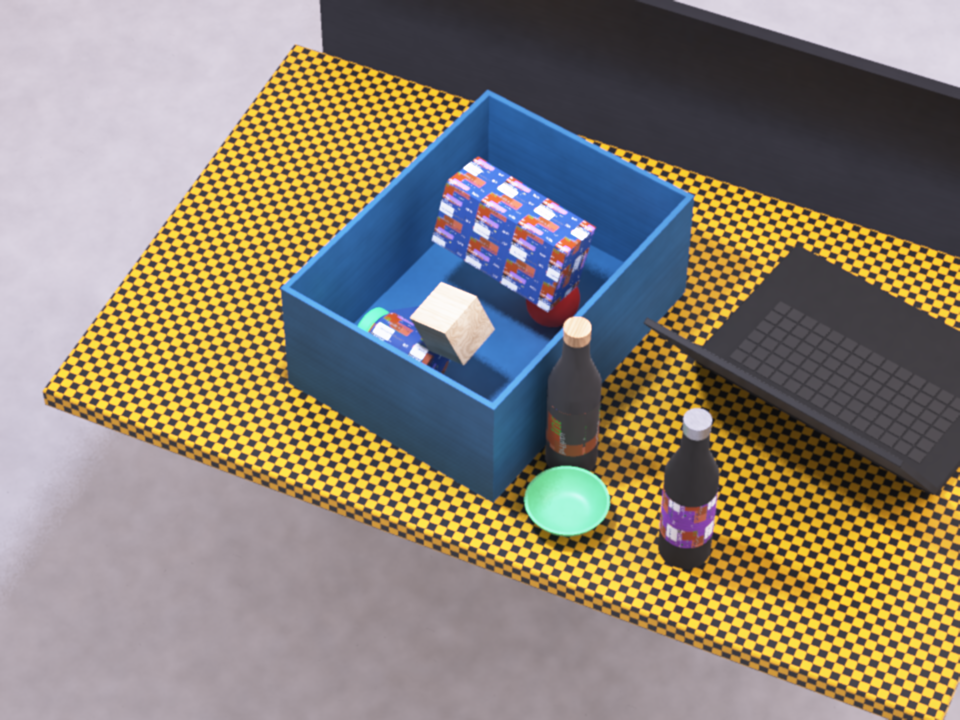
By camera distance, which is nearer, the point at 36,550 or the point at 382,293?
the point at 382,293

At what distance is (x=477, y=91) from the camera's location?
11.654ft

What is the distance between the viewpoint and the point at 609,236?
3.224 meters

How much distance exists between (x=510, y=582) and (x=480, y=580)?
4.5 centimetres

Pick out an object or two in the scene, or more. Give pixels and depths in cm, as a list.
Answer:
- bowl (567,501): 300.2 cm
- box (513,233): 304.4 cm

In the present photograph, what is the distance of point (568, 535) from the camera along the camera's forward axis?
2.948 meters

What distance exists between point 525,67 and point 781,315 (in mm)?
544

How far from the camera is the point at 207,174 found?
334.0 cm

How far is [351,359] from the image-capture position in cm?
299.4

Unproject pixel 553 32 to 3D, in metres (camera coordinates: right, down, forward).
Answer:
(0.095, -0.425, 3.409)

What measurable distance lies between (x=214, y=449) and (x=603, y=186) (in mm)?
565

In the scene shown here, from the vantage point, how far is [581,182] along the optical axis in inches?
125.55

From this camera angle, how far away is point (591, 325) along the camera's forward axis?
9.849 feet

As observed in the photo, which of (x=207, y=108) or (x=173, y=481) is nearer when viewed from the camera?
(x=173, y=481)

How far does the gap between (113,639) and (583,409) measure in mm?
1165

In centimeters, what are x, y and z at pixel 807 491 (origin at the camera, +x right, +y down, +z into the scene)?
(37.6, 15.1, 301.8)

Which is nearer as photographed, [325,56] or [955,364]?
[955,364]

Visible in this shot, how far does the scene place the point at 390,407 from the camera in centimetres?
300.9
